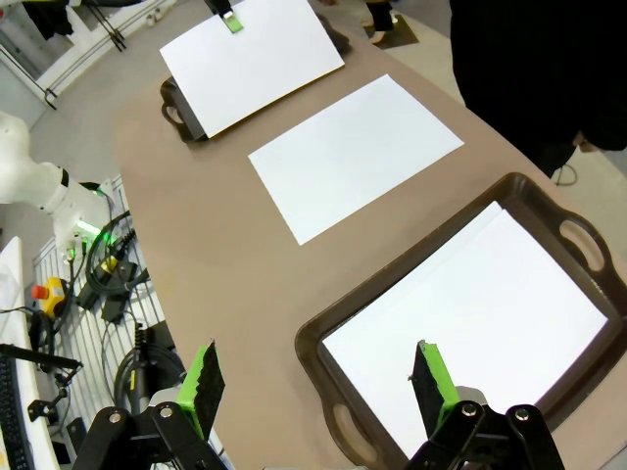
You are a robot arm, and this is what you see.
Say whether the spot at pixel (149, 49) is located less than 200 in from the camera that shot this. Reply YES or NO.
YES.
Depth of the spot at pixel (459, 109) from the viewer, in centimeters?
49.6
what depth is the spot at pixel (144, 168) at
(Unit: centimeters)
69.0
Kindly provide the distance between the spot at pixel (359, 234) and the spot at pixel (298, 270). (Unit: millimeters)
96
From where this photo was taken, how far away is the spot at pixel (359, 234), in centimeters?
47.7
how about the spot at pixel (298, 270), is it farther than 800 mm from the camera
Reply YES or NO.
NO.
